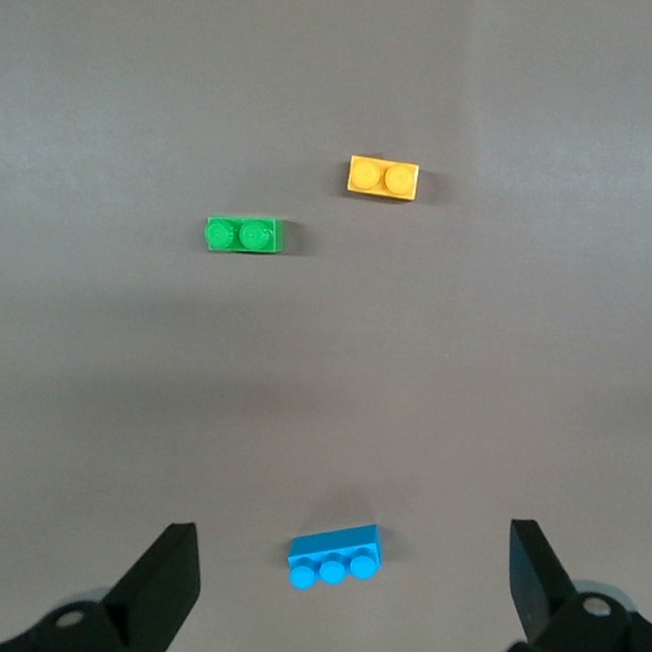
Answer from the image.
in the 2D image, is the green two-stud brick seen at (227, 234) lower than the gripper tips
No.
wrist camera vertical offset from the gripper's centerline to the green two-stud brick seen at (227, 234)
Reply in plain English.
Go 0.123 m up.
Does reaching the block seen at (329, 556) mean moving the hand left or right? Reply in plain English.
I'm going with left.
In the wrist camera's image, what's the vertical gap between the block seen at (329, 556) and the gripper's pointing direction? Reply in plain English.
Move 0.208 m down.
